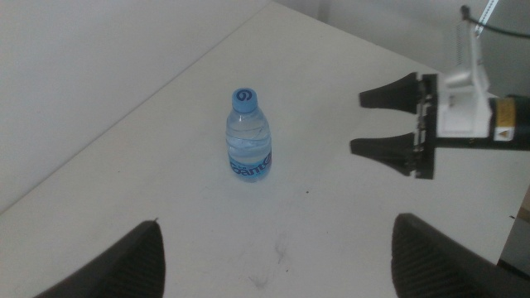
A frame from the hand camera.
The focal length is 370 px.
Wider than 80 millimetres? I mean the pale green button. The camera can't see the pale green button from here.
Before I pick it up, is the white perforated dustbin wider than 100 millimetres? I can't see the white perforated dustbin here.
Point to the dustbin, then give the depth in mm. No dustbin in view, so I can't say.
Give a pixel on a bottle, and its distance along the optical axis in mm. x=248, y=136, 485 millimetres
